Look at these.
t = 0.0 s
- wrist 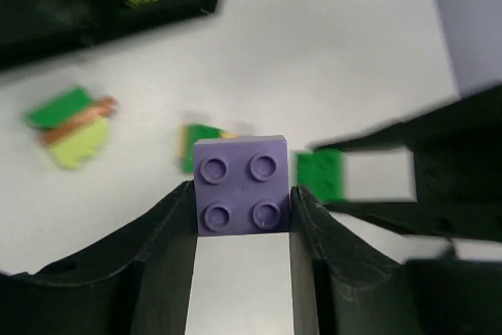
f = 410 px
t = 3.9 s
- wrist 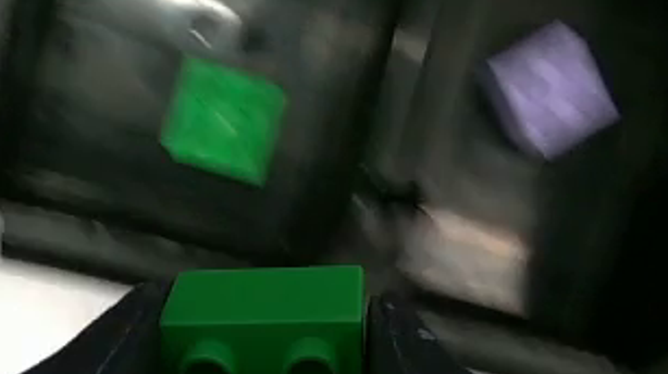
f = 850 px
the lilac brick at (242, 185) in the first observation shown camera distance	14.2 centimetres.
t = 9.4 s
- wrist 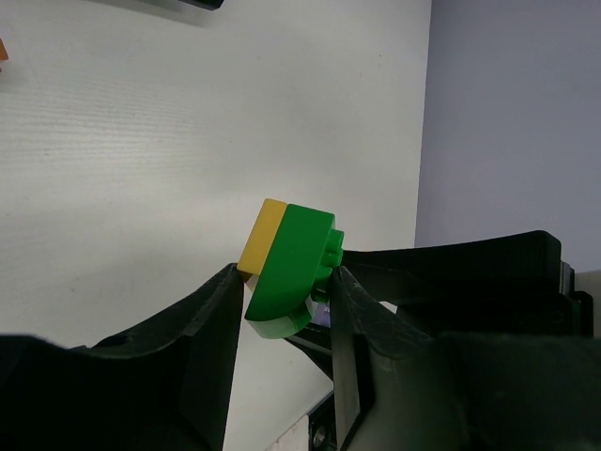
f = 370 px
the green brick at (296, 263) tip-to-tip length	5.1 centimetres.
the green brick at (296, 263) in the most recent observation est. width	2.3 centimetres.
